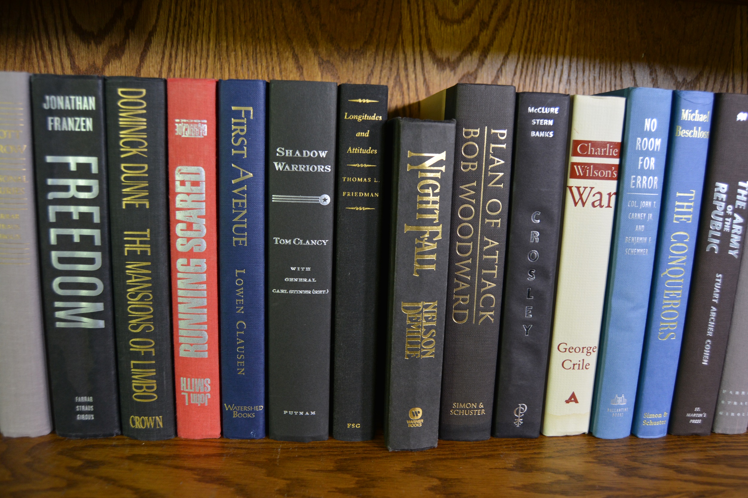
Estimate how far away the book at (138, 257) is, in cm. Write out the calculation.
Endpoints: (134, 76), (145, 440)
Actual size ≈ 28.4 cm
Apparent size = √((145 - 134)² + (440 - 76)²) = 364 px
Focal length ≈ 580 px
Distance = focal length × actual size / apparent size = 580 × 28.4 / 364 = 45.3 cm
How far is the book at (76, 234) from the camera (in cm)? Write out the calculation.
Endpoints: (66, 76), (82, 436)
Actual size ≈ 28.1 cm
Apparent size = √((82 - 66)² + (436 - 76)²) = 360 px
Distance = focal length × actual size / apparent size = 580 × 28.1 / 360 = 45.3 cm
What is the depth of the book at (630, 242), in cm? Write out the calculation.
Endpoints: (638, 88), (623, 437)
Actual size ≈ 28.6 cm
Apparent size = √((638 - 623)² + (437 - 88)²) = 349 px
Distance = focal length × actual size / apparent size = 580 × 28.6 / 349 = 47.5 cm
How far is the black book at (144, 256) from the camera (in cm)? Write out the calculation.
Endpoints: (134, 76), (146, 438)
Actual size ≈ 28.3 cm
Apparent size = √((146 - 134)² + (438 - 76)²) = 362 px
Distance = focal length × actual size / apparent size = 580 × 28.3 / 362 = 45.3 cm
